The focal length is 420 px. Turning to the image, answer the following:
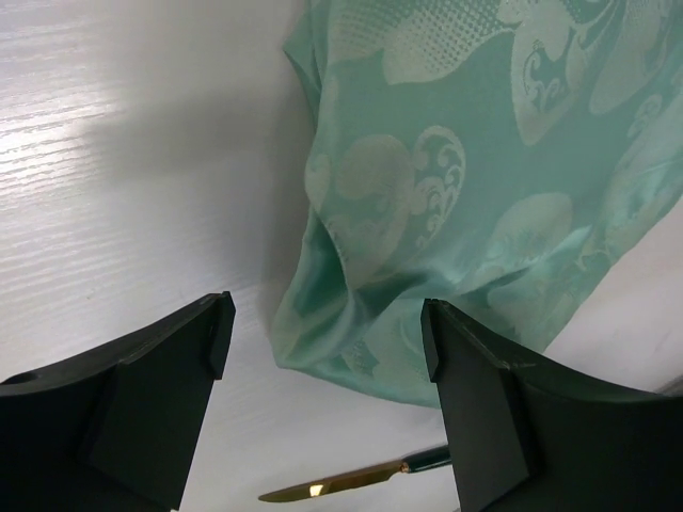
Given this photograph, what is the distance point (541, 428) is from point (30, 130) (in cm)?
20.0

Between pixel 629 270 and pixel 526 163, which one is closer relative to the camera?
pixel 526 163

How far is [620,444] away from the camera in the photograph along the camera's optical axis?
0.163 feet

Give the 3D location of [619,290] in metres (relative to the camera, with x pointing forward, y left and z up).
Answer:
(0.371, -0.248, -0.027)

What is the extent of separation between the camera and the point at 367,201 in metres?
0.14

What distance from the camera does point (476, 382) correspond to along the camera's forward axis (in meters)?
0.10

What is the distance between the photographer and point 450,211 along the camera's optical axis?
0.15 metres

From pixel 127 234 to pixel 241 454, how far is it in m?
0.16

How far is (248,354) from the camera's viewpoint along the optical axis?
240 mm

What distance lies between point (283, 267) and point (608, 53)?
0.18 metres

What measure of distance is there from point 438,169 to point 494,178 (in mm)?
33

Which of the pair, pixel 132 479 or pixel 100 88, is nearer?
pixel 132 479

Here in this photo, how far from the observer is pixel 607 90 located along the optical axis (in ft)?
0.66

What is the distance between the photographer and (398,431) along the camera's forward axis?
319 mm

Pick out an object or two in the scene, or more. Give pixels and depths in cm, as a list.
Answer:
- cloth [459,181]: 15.1 cm

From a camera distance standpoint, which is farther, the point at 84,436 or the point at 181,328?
the point at 181,328

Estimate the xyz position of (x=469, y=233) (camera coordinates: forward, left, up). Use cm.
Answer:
(17.2, -5.2, 1.1)

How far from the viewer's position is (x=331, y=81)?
0.450 feet
